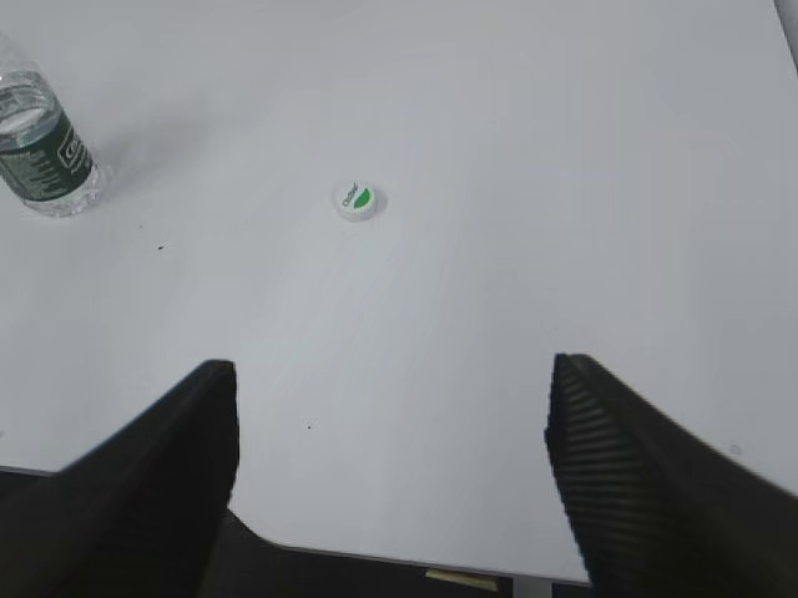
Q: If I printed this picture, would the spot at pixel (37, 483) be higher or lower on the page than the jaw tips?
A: lower
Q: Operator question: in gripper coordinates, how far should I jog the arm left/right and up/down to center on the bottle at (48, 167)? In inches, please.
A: 8.9 to the left and 1.2 down
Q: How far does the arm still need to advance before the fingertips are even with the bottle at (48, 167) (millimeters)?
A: 309
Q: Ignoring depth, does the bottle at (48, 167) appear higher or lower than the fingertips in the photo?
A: higher
